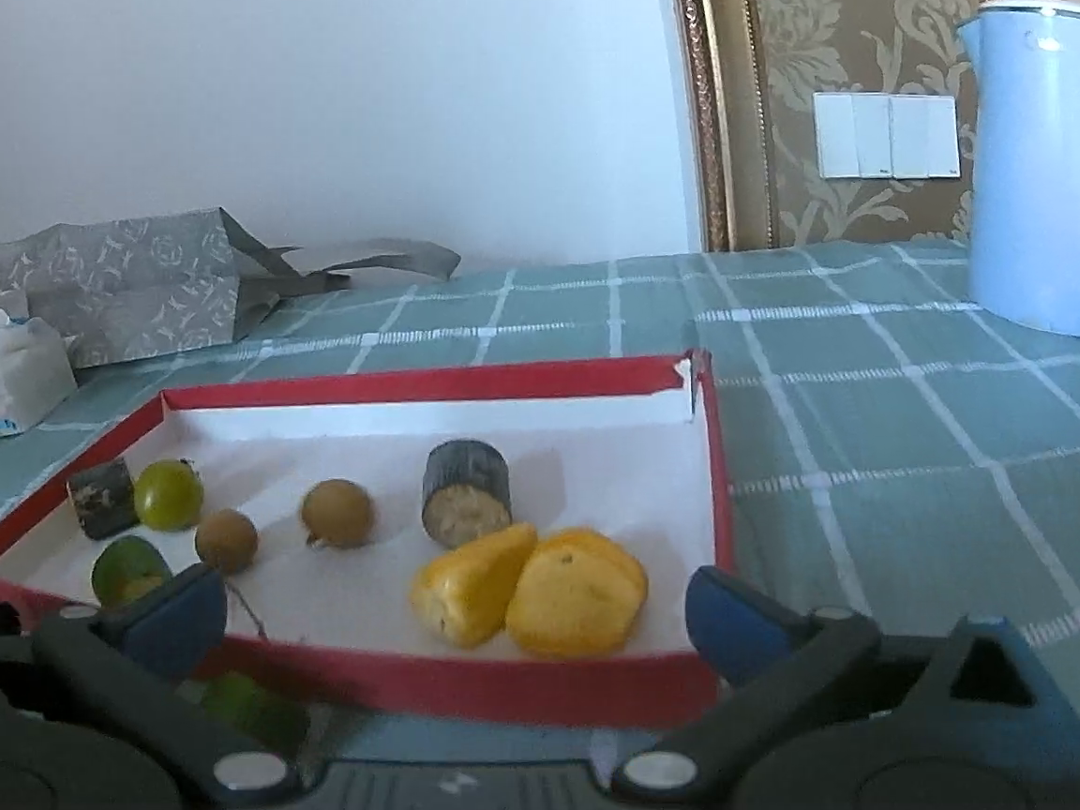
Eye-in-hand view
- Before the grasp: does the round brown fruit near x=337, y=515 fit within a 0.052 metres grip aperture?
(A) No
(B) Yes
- (B) Yes
